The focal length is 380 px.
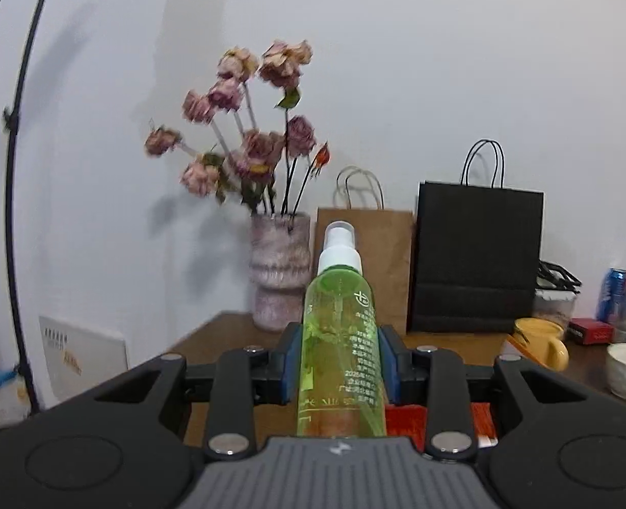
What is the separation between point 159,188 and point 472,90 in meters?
0.801

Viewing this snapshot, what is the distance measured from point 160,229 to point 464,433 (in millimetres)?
980

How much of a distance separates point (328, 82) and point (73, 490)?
0.873 m

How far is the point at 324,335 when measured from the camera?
0.136 metres

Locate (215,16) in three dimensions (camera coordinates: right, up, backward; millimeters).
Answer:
(-265, 613, -828)

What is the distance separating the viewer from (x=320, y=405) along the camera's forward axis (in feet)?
0.381

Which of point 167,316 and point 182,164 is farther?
point 167,316

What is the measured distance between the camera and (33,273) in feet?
3.501

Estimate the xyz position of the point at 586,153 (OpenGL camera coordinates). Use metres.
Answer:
(0.639, 0.234, -0.702)

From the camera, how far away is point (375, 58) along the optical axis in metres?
0.772

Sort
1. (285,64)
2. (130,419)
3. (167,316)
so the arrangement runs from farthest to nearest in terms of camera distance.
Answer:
1. (167,316)
2. (285,64)
3. (130,419)

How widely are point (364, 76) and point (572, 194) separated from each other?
0.556m

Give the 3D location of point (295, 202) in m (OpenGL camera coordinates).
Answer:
(-0.040, 0.117, -0.850)

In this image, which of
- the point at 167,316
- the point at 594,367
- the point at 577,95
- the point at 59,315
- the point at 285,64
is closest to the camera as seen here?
the point at 285,64

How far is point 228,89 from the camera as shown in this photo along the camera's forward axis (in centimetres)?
59.6

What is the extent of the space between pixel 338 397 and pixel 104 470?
0.080 metres

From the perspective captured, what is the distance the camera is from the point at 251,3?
806 millimetres

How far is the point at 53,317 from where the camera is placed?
107.2 centimetres

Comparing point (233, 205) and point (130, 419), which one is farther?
point (233, 205)

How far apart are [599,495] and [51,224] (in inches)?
52.55

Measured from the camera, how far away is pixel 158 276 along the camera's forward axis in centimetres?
95.9

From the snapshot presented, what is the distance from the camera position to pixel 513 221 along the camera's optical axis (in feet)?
2.182
